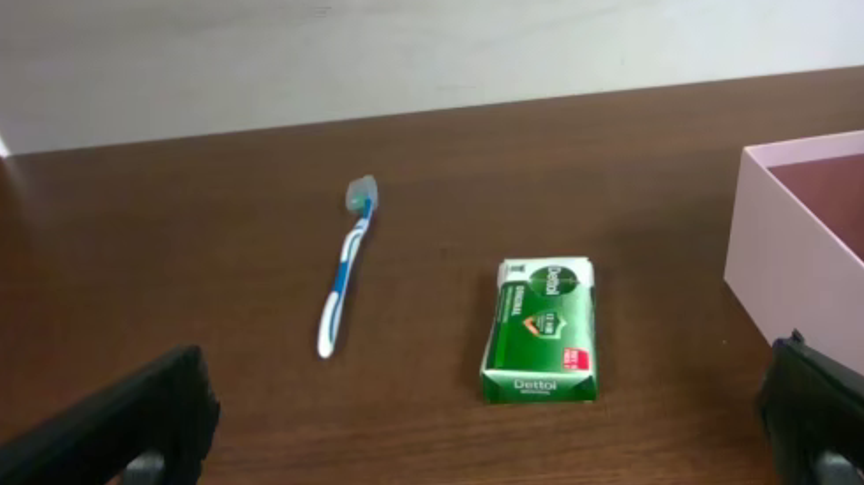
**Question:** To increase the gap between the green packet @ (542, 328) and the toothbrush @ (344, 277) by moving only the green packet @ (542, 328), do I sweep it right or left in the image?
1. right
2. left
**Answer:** 1. right

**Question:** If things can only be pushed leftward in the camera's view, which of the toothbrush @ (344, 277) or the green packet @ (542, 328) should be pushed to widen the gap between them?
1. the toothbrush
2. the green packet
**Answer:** 1. the toothbrush

